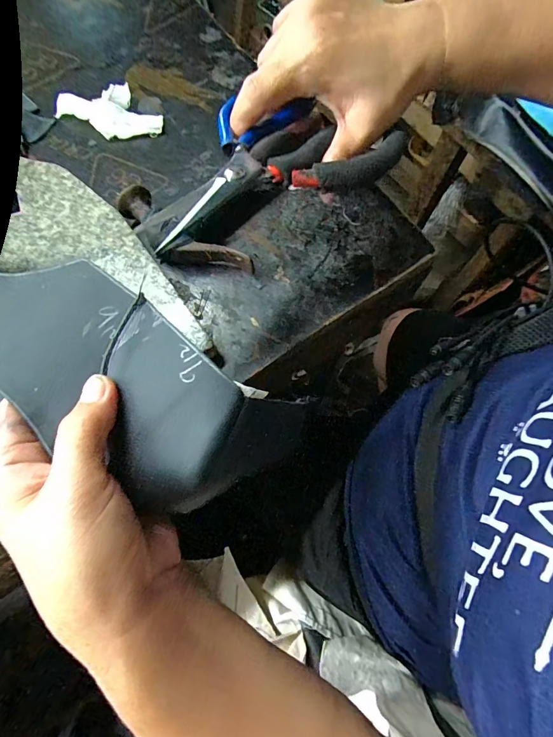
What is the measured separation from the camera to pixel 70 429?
160 mm

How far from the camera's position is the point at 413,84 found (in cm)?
23.1

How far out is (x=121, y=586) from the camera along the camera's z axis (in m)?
0.15

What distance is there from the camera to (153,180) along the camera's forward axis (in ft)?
1.10

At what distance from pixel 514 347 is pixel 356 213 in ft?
0.59

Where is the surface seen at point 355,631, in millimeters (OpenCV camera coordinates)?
(88, 293, 413)

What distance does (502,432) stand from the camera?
0.25 meters

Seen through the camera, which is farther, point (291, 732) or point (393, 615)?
point (393, 615)

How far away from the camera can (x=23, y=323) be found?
19.1cm

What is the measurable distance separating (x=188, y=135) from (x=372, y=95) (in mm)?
198

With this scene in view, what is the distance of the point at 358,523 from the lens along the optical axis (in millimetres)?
351

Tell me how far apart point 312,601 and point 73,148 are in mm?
544

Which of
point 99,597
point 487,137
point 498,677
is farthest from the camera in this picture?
point 487,137

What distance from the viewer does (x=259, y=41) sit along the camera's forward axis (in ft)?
3.99

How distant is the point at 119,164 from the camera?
13.53 inches

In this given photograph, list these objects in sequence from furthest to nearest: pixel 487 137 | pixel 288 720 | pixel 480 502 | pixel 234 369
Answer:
pixel 487 137 → pixel 234 369 → pixel 480 502 → pixel 288 720

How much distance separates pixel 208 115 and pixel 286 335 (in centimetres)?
24.8

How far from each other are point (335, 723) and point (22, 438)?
22.2 centimetres

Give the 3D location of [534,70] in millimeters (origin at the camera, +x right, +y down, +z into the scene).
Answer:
(165, -191, 237)

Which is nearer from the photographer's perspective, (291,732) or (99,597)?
(99,597)

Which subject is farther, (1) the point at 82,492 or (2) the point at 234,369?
(2) the point at 234,369

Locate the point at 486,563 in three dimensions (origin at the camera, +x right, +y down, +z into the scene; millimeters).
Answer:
(113, 105, 199)

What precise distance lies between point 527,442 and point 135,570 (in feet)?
0.75
